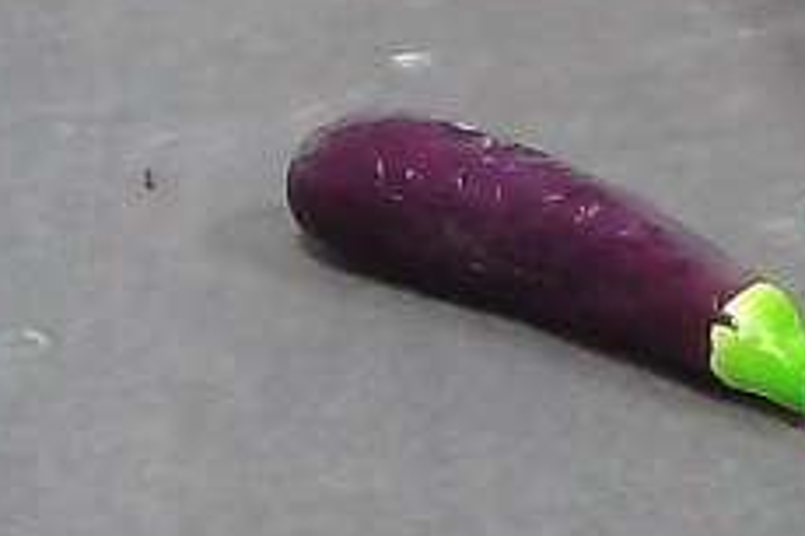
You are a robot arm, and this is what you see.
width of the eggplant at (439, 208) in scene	0.038 m
